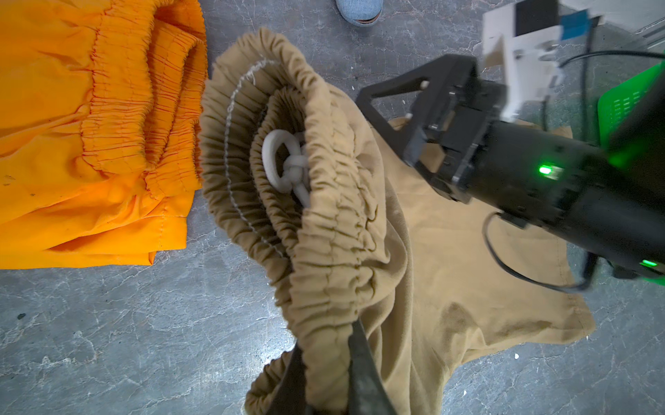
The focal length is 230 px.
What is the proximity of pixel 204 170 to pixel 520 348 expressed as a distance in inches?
17.68

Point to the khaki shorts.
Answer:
(334, 222)

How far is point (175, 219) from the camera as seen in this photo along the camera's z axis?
20.4cm

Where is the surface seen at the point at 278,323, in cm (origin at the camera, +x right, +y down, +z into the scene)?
(-5.5, 12.1, 23.9)

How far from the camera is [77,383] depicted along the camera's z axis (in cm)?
19.0

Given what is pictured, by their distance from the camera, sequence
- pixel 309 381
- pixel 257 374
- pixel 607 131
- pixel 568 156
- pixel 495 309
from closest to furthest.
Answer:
pixel 309 381
pixel 568 156
pixel 257 374
pixel 495 309
pixel 607 131

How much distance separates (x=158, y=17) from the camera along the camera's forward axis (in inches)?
8.03

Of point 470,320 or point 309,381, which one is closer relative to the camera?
point 309,381

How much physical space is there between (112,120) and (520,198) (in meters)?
0.289

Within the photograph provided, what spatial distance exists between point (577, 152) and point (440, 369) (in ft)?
0.814

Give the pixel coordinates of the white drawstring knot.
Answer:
[284, 161]

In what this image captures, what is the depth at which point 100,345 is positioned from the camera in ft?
0.644

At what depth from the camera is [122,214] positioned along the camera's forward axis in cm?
18.5

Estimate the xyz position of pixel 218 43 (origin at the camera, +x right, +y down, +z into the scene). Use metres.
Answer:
(-0.121, -0.152, 0.245)

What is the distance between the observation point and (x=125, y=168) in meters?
0.174

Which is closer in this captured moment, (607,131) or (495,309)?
(495,309)

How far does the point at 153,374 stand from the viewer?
20.5 centimetres

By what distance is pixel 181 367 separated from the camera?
211 millimetres

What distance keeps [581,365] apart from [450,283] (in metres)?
0.289
